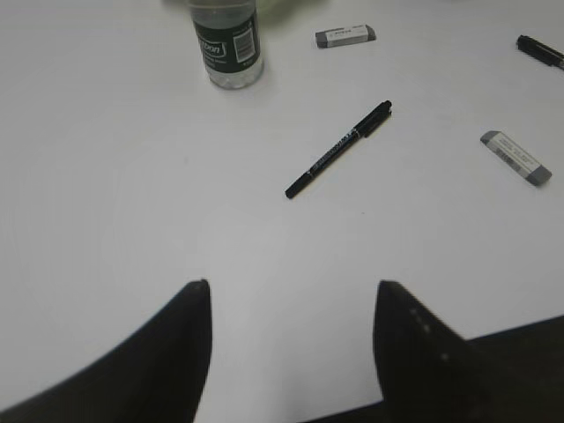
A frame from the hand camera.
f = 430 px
### Rotate the picture 90 degrees clockwise. Does the bottle at 226,26 end up below or above the eraser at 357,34?
Above.

### Suppose the eraser were carried across to the other side of the gripper. Would the gripper then be to the left of it, as the camera sees it?
No.

### If the gripper needs to reach the bottle at 226,26, does it go right or left from the camera's viewpoint?
Left.

